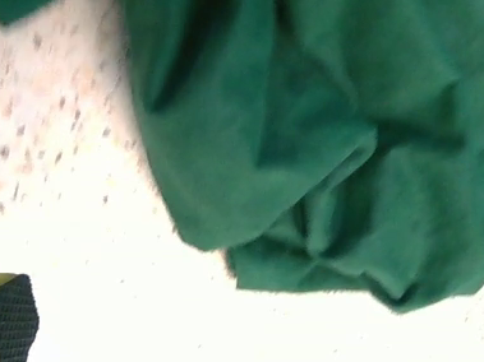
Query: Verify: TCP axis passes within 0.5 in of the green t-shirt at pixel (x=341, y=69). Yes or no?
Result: No.
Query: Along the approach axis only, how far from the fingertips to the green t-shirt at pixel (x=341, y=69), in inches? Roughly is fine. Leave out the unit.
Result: 5
